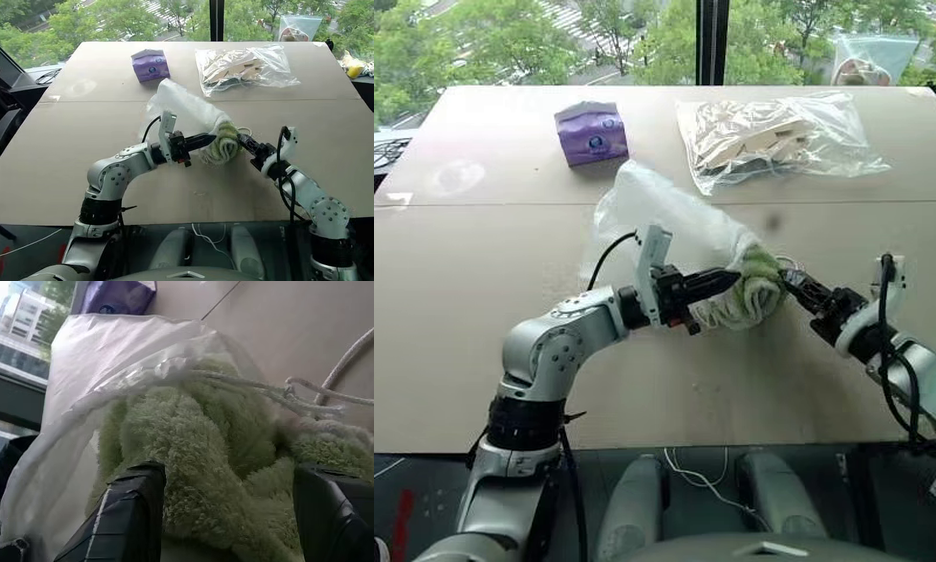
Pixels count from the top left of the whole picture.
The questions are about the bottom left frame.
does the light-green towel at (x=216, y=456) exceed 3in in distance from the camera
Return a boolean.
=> True
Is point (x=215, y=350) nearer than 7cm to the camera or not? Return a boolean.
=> False
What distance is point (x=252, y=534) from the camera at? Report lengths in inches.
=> Roughly 4.0in.
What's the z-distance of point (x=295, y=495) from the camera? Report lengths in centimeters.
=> It's roughly 9.7cm from the lens.
